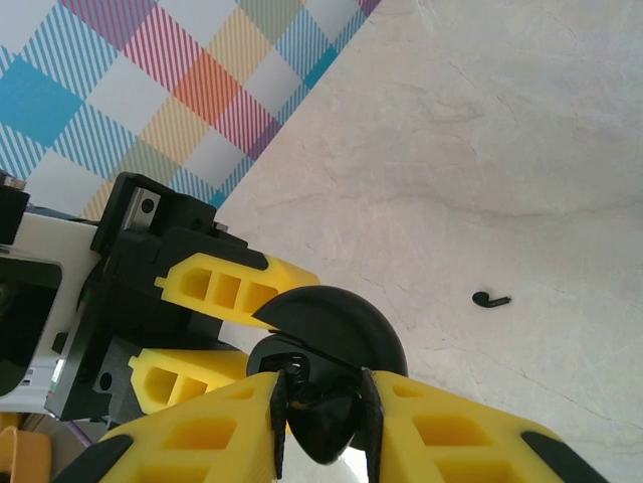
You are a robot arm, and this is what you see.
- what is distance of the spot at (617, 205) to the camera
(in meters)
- The camera is 0.34 meters from the spot at (617, 205).
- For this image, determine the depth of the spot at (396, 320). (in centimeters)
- Maybe 42 centimeters.
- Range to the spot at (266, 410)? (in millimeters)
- About 72 millimeters.
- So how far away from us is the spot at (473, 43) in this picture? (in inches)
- Depth: 20 inches.
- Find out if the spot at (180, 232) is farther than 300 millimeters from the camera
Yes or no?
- no
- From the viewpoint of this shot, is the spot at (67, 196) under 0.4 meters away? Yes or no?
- no
